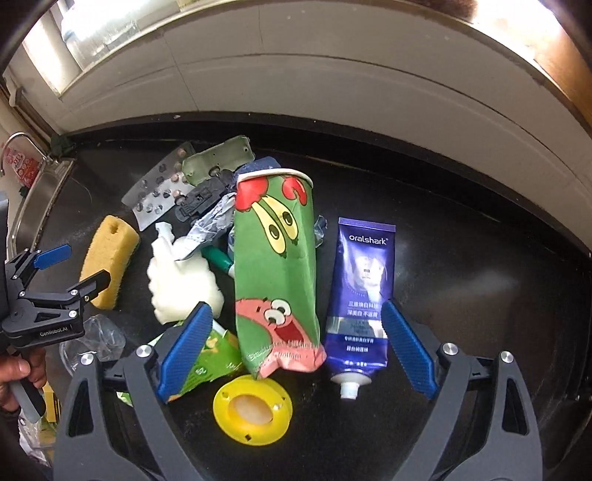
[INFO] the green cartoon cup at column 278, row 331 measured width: 4.9 centimeters
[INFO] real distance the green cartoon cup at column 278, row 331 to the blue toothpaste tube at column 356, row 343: 6.3 centimeters
